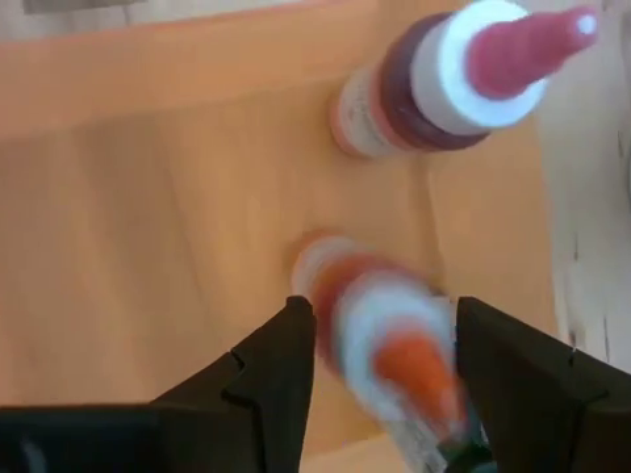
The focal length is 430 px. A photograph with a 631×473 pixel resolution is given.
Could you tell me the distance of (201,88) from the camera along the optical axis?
0.171 m

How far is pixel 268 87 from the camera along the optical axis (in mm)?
175

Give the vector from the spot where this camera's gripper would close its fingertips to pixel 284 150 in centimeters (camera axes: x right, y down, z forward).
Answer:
(-3.1, -5.5, 7.1)

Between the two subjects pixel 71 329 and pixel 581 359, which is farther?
pixel 71 329

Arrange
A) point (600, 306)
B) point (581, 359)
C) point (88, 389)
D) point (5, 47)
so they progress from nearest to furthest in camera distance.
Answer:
point (581, 359), point (5, 47), point (88, 389), point (600, 306)

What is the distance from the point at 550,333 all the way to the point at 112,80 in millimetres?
233

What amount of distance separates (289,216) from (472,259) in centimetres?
9.1

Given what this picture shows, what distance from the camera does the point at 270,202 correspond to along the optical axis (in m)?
0.181

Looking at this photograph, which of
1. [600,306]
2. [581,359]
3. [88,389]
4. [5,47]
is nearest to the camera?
[581,359]

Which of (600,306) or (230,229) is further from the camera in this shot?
(600,306)

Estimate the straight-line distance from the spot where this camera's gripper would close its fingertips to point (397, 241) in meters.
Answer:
0.089

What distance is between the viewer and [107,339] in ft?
0.582

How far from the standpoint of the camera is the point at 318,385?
196mm

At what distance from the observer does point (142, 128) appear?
0.555 ft

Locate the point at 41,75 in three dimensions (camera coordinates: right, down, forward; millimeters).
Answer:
(-99, -58, 161)

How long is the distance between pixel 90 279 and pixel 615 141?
253mm

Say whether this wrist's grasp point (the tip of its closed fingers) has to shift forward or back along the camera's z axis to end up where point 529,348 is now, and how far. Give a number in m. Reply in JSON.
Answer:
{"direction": "back", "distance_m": 0.036}

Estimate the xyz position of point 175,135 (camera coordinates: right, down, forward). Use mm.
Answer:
(-54, -39, 171)

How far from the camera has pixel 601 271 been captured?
8.51 inches

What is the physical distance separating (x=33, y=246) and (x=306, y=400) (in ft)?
0.436

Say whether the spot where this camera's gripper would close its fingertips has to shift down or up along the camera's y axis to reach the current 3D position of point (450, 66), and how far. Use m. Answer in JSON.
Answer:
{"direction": "up", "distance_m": 0.055}

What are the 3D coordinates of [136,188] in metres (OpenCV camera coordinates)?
(-0.070, -0.019, 0.172)

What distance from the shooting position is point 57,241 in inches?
6.67

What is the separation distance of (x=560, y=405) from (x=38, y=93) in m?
0.187

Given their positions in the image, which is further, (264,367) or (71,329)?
(71,329)

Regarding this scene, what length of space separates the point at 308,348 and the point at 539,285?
167 millimetres

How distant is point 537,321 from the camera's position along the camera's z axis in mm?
213
